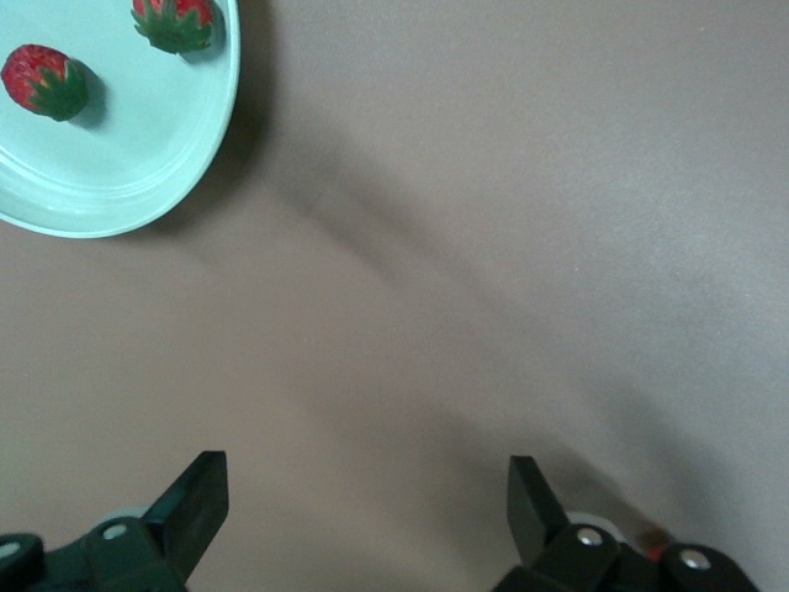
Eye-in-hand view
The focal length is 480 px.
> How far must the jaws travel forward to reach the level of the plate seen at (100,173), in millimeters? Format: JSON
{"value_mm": 101}
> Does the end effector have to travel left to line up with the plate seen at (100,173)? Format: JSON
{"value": true}
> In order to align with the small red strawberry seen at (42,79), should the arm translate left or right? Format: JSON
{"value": "left"}
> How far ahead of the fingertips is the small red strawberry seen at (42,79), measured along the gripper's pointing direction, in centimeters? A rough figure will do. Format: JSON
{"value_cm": 7}
